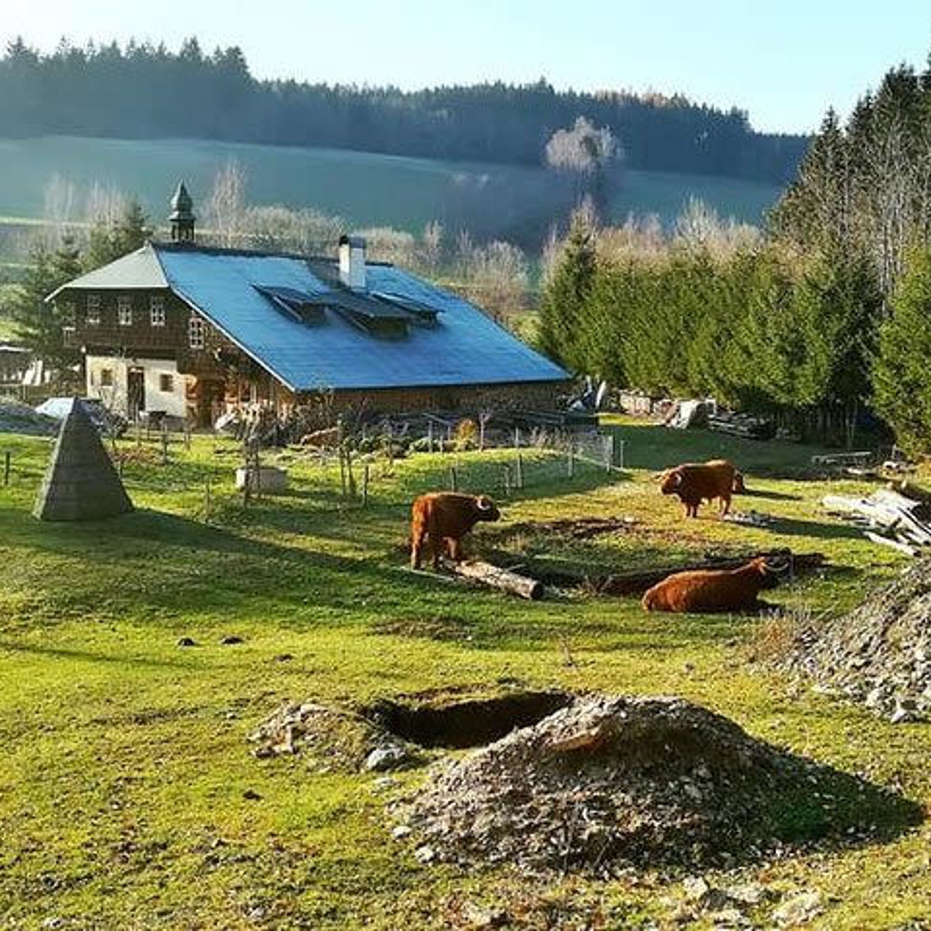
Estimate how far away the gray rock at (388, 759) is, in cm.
1008.6
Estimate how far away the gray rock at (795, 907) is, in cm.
698.0
